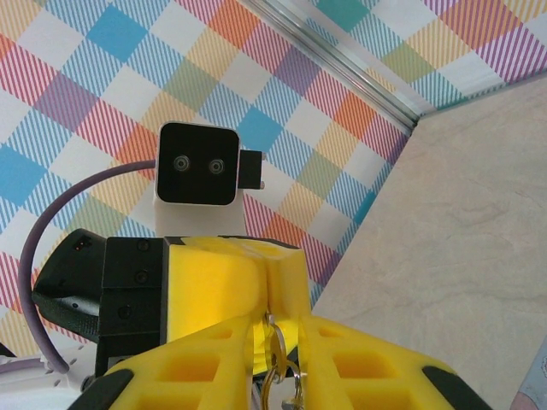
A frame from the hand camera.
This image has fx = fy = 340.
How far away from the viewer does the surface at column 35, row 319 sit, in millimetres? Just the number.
209
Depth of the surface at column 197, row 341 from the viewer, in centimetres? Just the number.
7.6
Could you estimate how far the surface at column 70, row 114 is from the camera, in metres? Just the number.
0.662
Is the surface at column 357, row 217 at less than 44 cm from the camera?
no
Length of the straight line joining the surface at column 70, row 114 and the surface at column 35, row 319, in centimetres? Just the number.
57.6
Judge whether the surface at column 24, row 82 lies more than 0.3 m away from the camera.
yes
